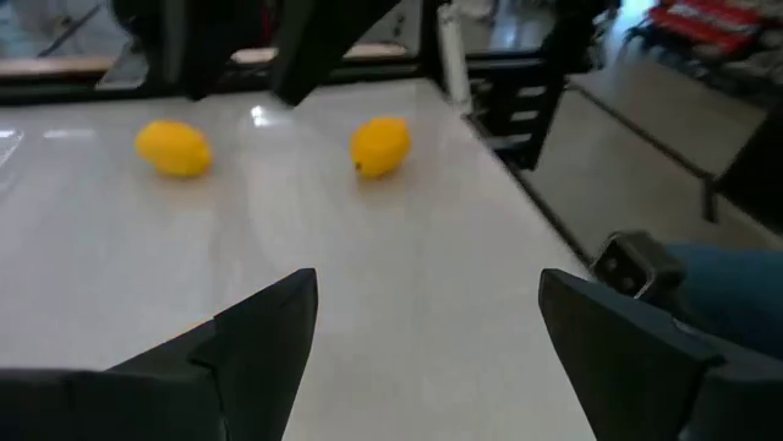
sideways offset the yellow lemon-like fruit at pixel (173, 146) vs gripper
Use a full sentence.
With respect to the gripper tips, the lateral displacement of the yellow lemon-like fruit at pixel (173, 146) is 8.5 inches to the left.
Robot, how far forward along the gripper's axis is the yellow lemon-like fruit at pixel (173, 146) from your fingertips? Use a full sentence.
The fingertips would draw even with the yellow lemon-like fruit at pixel (173, 146) after a forward move of 10.6 inches.
